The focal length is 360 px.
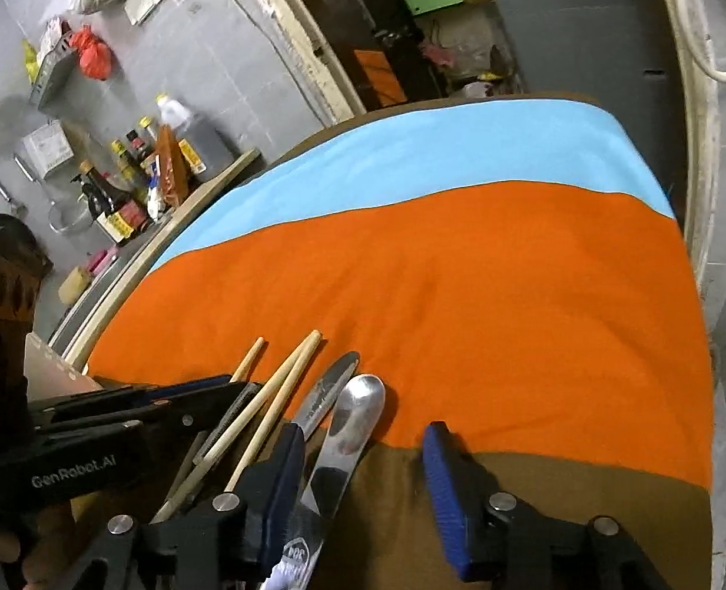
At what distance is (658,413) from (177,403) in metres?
0.19

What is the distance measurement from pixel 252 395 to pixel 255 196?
26.4cm

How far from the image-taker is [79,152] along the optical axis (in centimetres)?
79.0

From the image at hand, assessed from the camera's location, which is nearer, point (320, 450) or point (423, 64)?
point (320, 450)

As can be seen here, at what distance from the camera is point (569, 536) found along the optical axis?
58 mm

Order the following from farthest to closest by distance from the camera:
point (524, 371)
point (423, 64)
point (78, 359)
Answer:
point (423, 64) > point (78, 359) > point (524, 371)

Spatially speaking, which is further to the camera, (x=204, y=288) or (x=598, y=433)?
(x=204, y=288)

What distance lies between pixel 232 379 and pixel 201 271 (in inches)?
6.47

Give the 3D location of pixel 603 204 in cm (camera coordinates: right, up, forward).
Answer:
(13.1, 5.4, 16.3)

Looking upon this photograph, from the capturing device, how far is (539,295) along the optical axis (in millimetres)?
137

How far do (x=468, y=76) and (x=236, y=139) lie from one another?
1220 millimetres

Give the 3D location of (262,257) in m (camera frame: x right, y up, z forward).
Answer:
(-0.073, 0.029, 0.261)

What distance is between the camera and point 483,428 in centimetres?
10.8

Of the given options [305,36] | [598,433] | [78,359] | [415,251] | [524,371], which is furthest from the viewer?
[305,36]

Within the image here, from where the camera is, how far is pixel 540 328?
0.13 m

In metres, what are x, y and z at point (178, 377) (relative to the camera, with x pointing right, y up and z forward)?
(-0.119, -0.050, 0.207)

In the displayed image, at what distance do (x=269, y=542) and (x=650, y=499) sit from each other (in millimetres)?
107

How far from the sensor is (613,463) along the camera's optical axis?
0.08 metres

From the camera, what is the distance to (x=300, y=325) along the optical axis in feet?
0.61

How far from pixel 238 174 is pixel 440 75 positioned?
1.10m

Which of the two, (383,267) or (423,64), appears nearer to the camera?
(383,267)

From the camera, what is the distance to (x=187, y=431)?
0.441 feet

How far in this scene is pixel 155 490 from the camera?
0.453 ft
